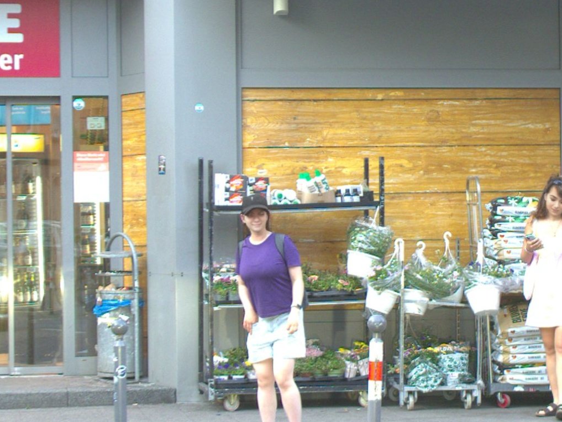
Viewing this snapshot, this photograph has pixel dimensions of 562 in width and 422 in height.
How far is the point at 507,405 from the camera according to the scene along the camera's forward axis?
47.6 feet

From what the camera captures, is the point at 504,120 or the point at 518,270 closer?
the point at 518,270

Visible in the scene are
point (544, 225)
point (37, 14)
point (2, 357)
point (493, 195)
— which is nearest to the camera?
point (544, 225)

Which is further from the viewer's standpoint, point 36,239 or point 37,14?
point 36,239

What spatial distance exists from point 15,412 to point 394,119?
3.73 meters

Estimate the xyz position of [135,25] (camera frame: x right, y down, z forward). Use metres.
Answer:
(-1.21, -1.53, 15.73)

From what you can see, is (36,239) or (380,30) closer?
(380,30)

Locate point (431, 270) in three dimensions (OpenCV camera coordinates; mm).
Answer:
(1130, 443, 14194)

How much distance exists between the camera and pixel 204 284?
14.7 metres

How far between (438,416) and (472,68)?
2.96 m

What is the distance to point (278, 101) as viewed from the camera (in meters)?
14.9

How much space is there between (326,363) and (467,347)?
1.07m

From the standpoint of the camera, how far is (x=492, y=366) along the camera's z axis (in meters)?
14.5

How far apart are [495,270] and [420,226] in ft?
3.68

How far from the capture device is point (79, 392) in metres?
14.5

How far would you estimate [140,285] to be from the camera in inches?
614

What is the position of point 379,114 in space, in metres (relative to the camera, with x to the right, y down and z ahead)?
(0.78, -0.76, 14.96)

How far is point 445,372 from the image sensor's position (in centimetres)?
1404

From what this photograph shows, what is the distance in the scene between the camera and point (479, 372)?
14.2 m

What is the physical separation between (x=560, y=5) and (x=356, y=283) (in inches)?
114

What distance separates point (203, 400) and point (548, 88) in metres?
3.70

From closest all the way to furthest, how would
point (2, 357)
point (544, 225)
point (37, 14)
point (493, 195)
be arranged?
point (544, 225) < point (493, 195) < point (37, 14) < point (2, 357)

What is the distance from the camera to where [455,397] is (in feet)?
48.9
